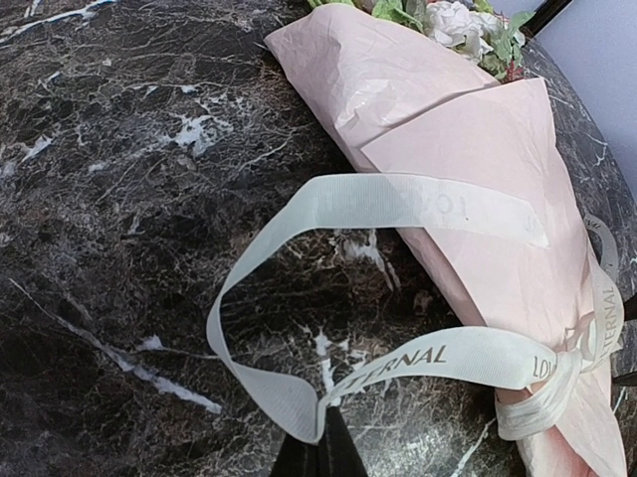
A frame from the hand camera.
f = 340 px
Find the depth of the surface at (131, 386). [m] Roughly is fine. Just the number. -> 0.12
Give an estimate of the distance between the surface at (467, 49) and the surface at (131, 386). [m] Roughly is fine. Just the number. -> 0.31
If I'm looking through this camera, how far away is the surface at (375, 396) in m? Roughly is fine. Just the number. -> 0.16
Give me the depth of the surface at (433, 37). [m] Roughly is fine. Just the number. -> 0.23
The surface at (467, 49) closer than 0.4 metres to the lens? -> Yep.
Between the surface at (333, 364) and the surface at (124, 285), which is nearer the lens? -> surface at (124, 285)
